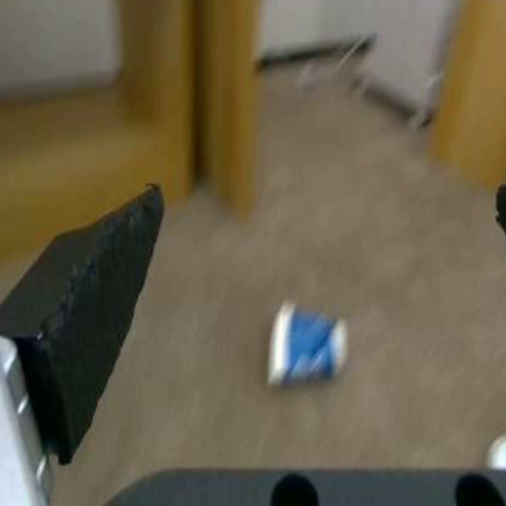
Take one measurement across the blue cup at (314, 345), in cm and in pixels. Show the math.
Real size ≈ 12.4 cm
Edges: (269, 343), (346, 347)
Size in the image = √((346 − 269)² + (347 − 343)²) = 77 px
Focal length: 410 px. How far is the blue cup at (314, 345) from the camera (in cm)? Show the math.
Depth = focal length × real size / size in the image = 410 × 12.4 / 77 = 66.0 cm
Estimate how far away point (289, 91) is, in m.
1.551
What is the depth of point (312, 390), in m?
0.649
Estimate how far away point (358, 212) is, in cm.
103.1
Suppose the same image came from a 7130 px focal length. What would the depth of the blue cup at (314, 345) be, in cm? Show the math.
Depth = focal length × real size / size in the image = 7130 × 12.4 / 77 = 1148.2 cm
